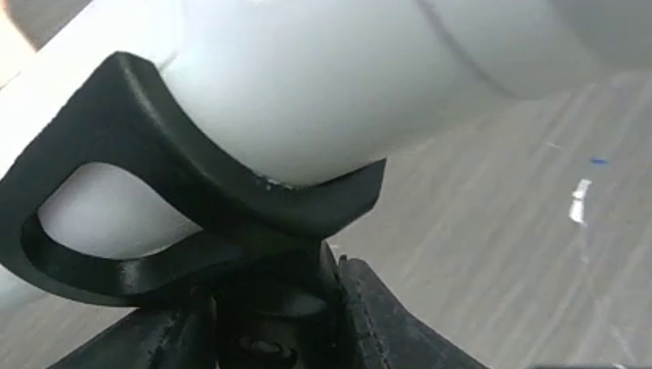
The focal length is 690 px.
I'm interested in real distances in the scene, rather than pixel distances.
Based on this photo, what's the distance between pixel x=83, y=45 and pixel x=132, y=141?
Answer:
Roughly 1.5 cm in a straight line.
Estimate the real-world distance between pixel x=538, y=336 and pixel x=570, y=298.
Answer:
That's roughly 2.5 cm.
depth of pixel x=538, y=336 relative to pixel x=21, y=184, how much more
Answer:
Roughly 22.9 cm.
How much further from the lens than pixel x=132, y=141 is pixel x=570, y=298?
Answer:
Roughly 25.3 cm farther from the camera.
I need to know if pixel x=480, y=160 is closer than 25 cm to the camera.
Answer:
No.
